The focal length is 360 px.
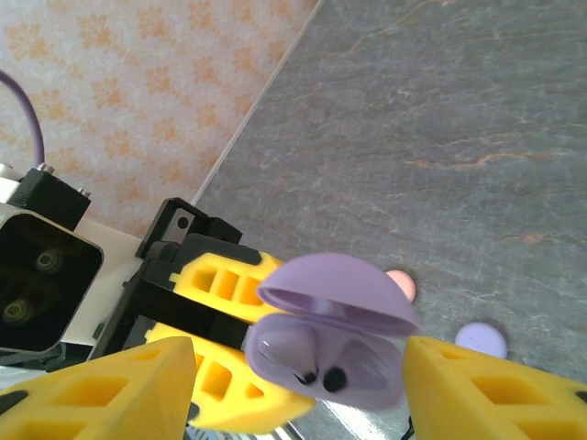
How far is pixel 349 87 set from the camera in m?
0.61

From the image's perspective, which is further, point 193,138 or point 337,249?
point 193,138

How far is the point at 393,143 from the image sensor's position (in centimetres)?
53.0

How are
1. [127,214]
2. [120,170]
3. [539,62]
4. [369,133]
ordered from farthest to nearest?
[127,214] > [120,170] > [369,133] > [539,62]

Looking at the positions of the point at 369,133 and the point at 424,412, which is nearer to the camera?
the point at 424,412

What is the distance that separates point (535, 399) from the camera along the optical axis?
0.211 ft

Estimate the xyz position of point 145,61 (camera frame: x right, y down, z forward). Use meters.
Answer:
(-0.273, -0.279, 0.640)

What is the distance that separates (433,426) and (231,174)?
66.4 cm

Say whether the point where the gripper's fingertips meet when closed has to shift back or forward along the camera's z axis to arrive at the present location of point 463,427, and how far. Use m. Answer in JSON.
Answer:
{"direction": "back", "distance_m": 0.032}

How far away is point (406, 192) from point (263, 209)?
250mm

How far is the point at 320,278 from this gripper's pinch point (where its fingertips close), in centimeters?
2.0

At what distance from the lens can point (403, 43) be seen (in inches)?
22.92

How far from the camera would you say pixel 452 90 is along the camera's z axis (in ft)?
1.66

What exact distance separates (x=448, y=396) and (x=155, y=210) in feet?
2.59

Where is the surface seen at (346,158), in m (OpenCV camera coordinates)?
(0.078, -0.093, 0.567)

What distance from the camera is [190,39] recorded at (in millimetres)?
675

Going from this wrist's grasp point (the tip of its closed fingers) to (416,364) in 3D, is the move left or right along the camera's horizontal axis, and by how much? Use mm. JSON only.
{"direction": "right", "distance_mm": 28}

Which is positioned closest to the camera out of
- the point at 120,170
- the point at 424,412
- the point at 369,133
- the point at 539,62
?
the point at 424,412

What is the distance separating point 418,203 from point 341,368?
0.41 metres

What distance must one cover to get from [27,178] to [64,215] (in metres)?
0.02

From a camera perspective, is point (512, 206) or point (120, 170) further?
point (120, 170)

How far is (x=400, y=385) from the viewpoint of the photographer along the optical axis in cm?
10.2

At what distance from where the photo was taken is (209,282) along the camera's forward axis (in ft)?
0.48

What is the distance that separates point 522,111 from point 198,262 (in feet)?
1.52

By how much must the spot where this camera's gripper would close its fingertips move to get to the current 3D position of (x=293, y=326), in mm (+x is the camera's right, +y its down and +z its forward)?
(-1, -3, 13)

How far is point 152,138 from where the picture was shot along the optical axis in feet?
2.32

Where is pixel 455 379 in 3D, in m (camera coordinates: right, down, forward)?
(0.030, 0.031, 0.067)
